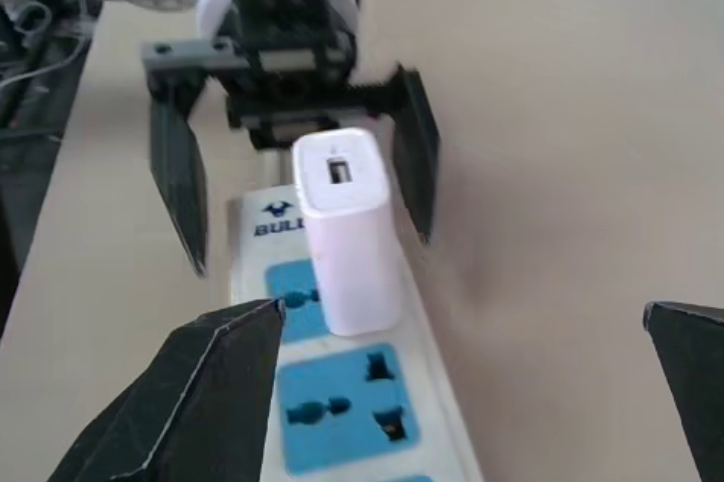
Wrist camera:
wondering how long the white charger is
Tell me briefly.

A ruler laid along the white charger would read about 5.8 centimeters.

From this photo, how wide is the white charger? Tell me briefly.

The width across the white charger works out to 2.2 centimeters.

